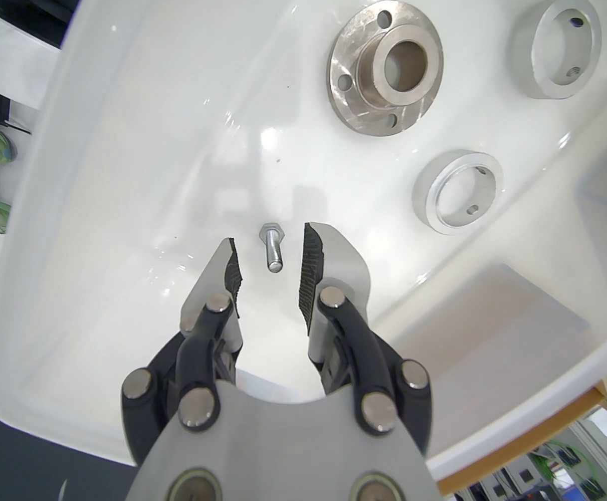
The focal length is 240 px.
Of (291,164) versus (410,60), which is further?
(291,164)

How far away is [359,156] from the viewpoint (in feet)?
0.450

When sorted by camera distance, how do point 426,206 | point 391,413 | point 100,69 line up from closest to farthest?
1. point 391,413
2. point 100,69
3. point 426,206

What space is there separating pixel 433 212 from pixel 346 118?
7.8cm

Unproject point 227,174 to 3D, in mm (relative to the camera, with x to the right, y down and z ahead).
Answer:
(-44, -42, 131)

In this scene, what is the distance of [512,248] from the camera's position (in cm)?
19.0

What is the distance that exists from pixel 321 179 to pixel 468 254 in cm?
13.2

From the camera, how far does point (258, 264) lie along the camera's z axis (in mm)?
162

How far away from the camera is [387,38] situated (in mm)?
91

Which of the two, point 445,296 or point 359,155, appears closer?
point 359,155

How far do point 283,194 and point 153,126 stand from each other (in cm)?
7.4

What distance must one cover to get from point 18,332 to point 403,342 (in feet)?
1.028

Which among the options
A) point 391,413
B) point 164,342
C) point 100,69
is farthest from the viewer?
point 164,342

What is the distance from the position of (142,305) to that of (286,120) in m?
0.158

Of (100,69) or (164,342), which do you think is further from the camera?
(164,342)

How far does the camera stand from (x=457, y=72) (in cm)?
12.3

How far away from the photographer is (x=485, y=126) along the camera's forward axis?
0.139 m

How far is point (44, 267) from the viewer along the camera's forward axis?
0.140 m

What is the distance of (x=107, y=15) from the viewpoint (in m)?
0.089

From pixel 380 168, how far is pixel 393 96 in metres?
0.045

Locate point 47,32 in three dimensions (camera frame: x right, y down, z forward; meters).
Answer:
(-0.447, -0.383, 0.339)

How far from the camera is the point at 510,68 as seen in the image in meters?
0.121

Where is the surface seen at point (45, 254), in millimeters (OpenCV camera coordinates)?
(-162, 2, 135)
